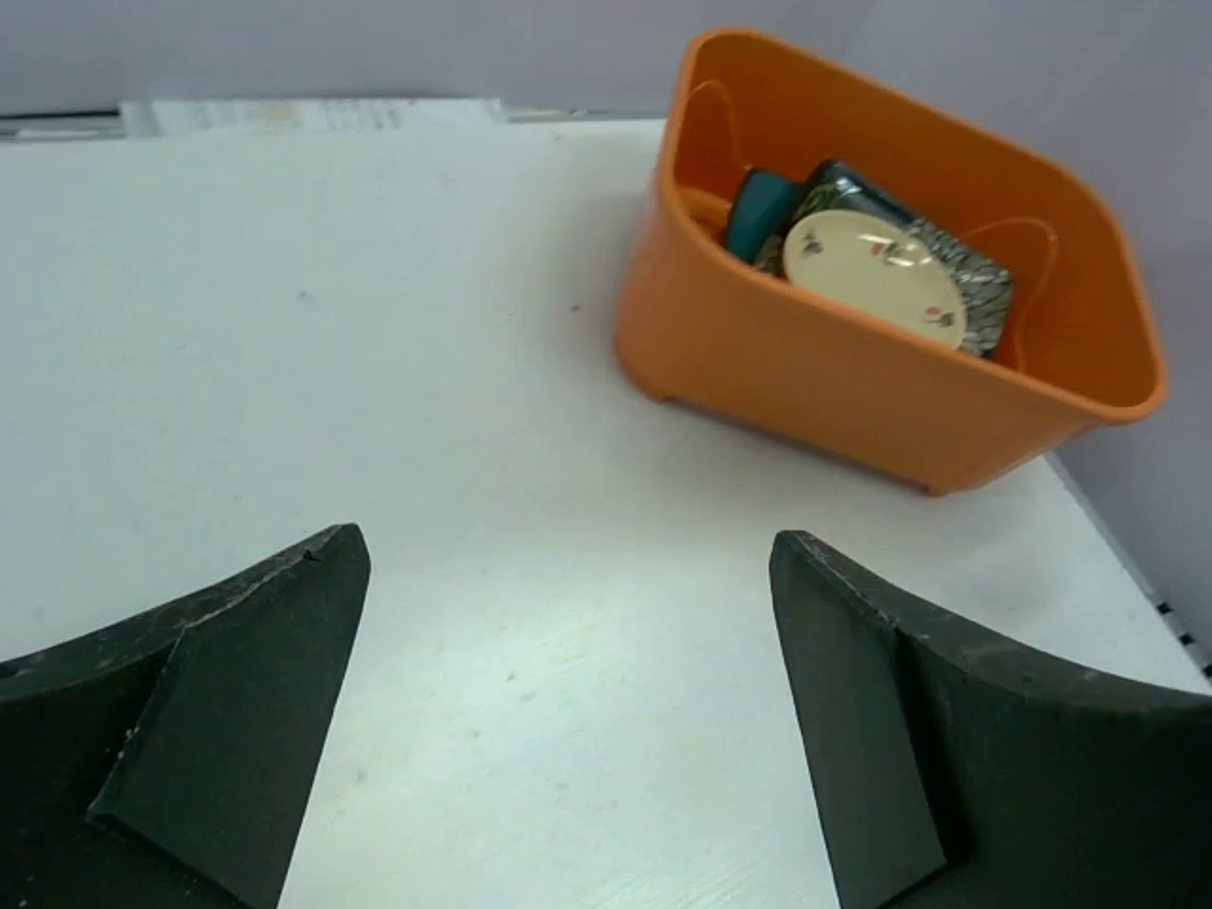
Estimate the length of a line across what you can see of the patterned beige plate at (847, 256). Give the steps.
Actual size ≈ 14.8 cm
Opposite edges: (790, 233), (960, 301)
Size in the image = √((960 - 790)² + (301 - 233)²) = 183 px
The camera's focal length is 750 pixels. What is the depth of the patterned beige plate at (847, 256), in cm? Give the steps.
Distance from the camera = focal length × actual size / size in the image = 750 × 14.8 / 183 = 60.7 cm
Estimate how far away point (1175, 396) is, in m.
0.64
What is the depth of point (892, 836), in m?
0.09
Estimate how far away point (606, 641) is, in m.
0.47
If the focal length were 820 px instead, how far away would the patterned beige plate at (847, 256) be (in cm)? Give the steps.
Distance from the camera = focal length × actual size / size in the image = 820 × 14.8 / 183 = 66.3 cm
